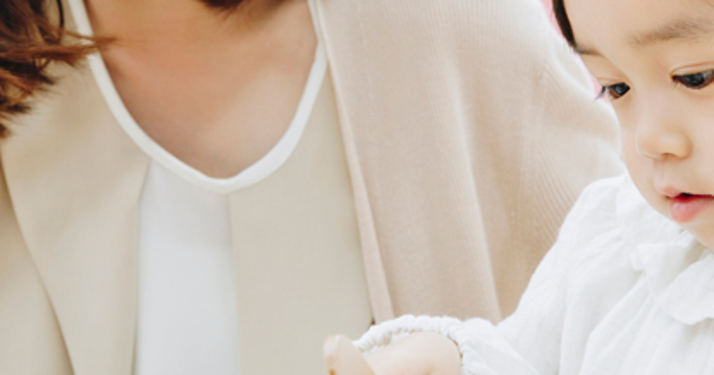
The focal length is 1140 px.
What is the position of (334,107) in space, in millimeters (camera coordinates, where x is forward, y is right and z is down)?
(1135, -23, -80)

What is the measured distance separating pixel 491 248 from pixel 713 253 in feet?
1.69

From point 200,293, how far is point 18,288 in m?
0.18

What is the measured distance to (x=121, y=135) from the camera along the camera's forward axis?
1113 millimetres

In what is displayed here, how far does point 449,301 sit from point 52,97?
44 cm

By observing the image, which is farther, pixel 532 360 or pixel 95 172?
pixel 95 172

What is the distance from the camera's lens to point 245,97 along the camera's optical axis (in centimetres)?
115

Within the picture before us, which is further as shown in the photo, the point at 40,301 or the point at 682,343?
the point at 40,301

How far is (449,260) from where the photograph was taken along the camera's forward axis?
3.66ft

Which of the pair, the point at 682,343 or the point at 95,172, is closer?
the point at 682,343

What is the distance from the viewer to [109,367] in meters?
1.09

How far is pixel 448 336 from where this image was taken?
0.69 m

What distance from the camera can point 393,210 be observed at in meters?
1.10

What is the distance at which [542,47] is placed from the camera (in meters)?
1.15

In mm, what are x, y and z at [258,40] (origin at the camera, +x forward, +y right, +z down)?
(1164, -101, -152)

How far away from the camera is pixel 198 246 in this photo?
1.12 m

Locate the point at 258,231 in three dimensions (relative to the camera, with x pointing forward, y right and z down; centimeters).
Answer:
(109, -9, 4)

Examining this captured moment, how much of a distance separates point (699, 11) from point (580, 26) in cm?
7

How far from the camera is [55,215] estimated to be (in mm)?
1102

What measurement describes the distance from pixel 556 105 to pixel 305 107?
0.82ft

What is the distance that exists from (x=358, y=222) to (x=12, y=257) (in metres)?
0.34
